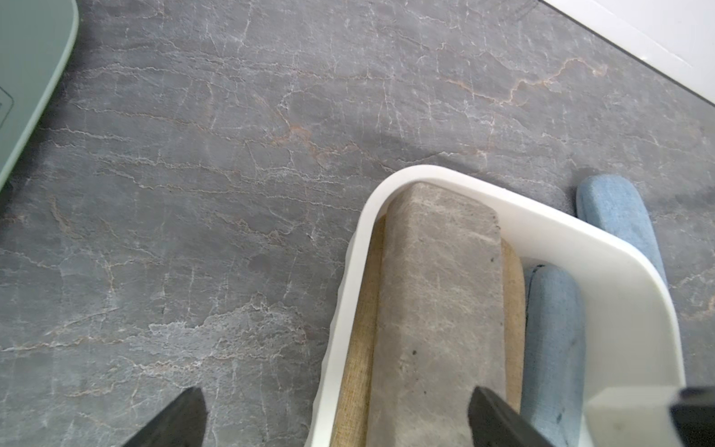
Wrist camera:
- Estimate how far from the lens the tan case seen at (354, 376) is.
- 17.7 cm, roughly.
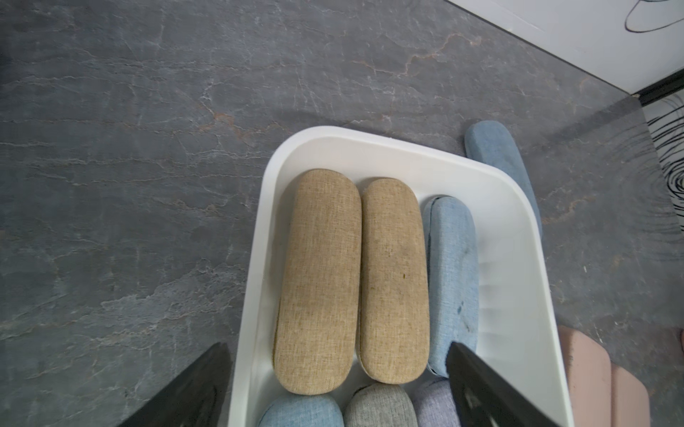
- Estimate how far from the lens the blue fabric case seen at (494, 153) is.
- 29.0 cm, roughly.
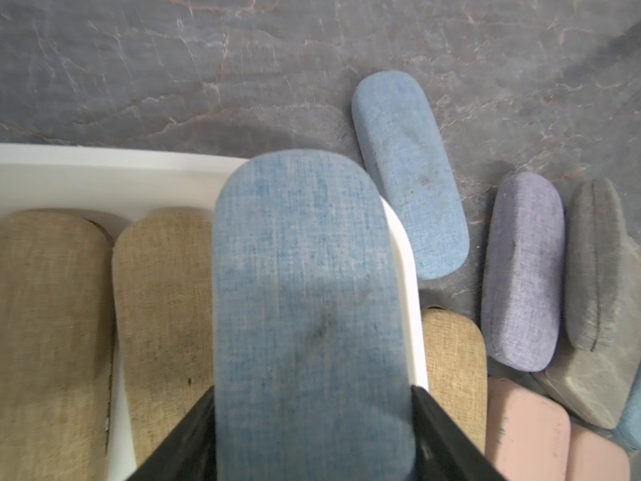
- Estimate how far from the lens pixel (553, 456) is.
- 20.5 cm, roughly.
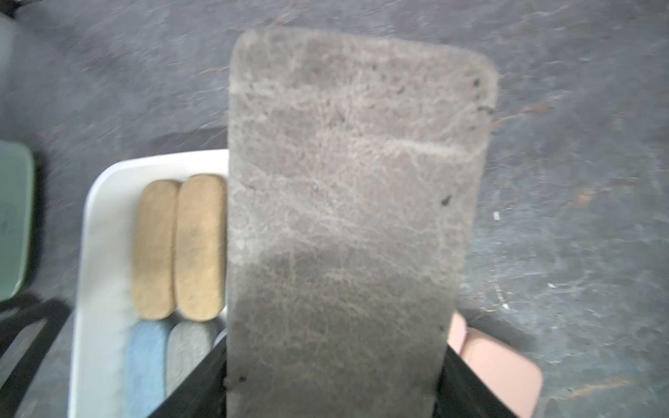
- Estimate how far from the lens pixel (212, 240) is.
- 27.6 cm, roughly.
